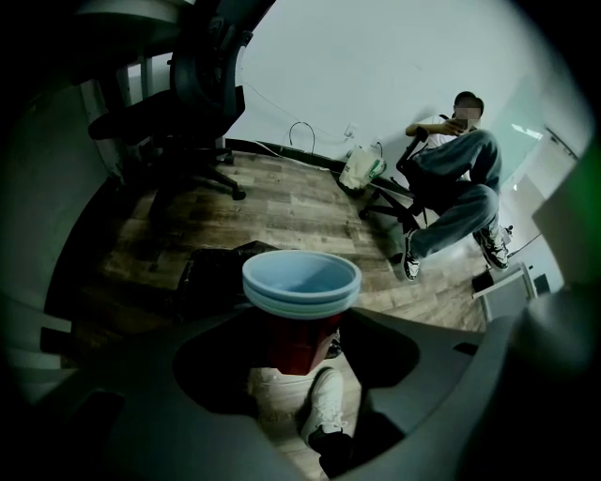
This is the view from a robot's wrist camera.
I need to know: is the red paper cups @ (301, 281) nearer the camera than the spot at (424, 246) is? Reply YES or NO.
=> YES
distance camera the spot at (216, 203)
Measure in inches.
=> 24.7 in.
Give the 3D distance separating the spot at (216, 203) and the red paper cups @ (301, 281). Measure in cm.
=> I get 70.1 cm.
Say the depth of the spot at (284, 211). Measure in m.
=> Looks like 0.725 m.
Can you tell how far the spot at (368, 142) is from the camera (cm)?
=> 94.4 cm, roughly.
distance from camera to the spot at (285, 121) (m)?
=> That's 0.787 m.
